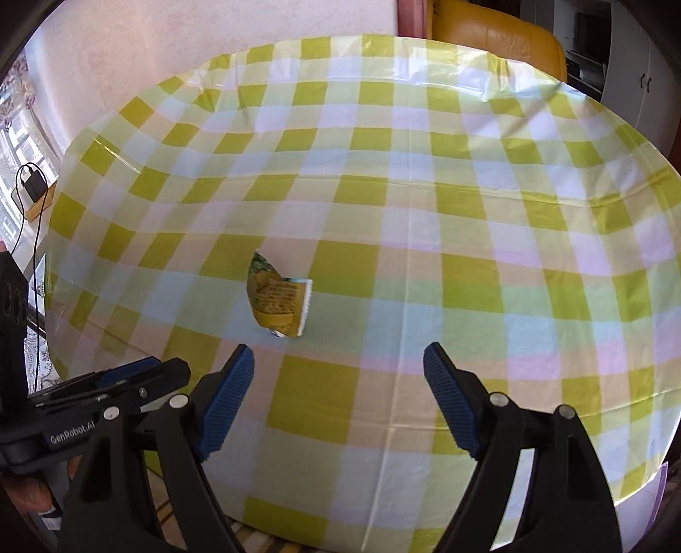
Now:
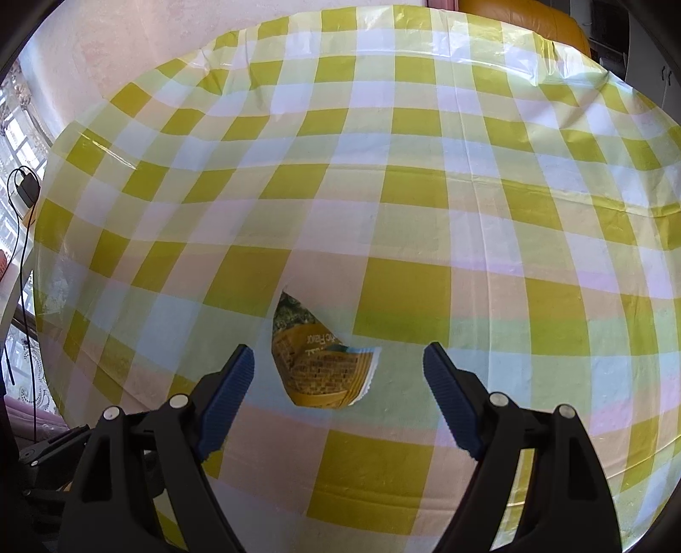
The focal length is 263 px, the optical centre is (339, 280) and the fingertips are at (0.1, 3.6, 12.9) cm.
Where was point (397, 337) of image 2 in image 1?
[335, 291]
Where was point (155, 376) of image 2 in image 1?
[157, 329]
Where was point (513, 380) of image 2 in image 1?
[425, 325]
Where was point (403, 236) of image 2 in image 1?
[347, 225]
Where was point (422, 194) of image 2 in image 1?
[365, 196]
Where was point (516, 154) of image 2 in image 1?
[454, 161]
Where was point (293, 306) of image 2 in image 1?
[261, 261]
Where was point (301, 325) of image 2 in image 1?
[266, 272]
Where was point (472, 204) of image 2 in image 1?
[405, 202]
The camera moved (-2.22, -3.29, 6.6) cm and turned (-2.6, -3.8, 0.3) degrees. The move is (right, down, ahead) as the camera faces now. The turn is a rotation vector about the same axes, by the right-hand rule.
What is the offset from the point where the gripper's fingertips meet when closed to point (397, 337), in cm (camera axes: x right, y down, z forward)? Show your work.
In image 1: (335, 291)
Lens distortion: small
Corrected for the turn = (335, 291) rotated by (2.6, 3.8, -0.3) degrees = (352, 279)
Parallax in y = 279 - 337 = -58 px
Pixels from centre = 279 - 280 = -1 px
Depth = (focal length · move down - pixels from centre · move ahead) / parallax = (263 · (-3.29) - (-1) · 6.6) / (-58) = (-865.27 - (-6.6)) / (-58) = -858.67 / (-58) = 14.8 cm
Right of the camera ≈ 3.4 cm
Down from the camera ≈ 3.3 cm
From the fingertips = (right, down, depth) - fingertips = (3.4, 3.3, 14.8) - (0.1, 3.6, 12.9) = (3.3, -0.3, 1.9) cm
Between the fingers? no
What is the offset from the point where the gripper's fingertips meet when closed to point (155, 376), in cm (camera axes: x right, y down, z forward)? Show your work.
In image 1: (157, 329)
Lens distortion: too large to triangulate
Depth ≈ 15.1 cm
Right of the camera ≈ -13.8 cm
Down from the camera ≈ 7.2 cm
From the fingertips = (right, down, depth) - fingertips = (-13.8, 7.2, 15.1) - (0.1, 3.6, 12.9) = (-13.9, 3.6, 2.2) cm
Between the fingers? no
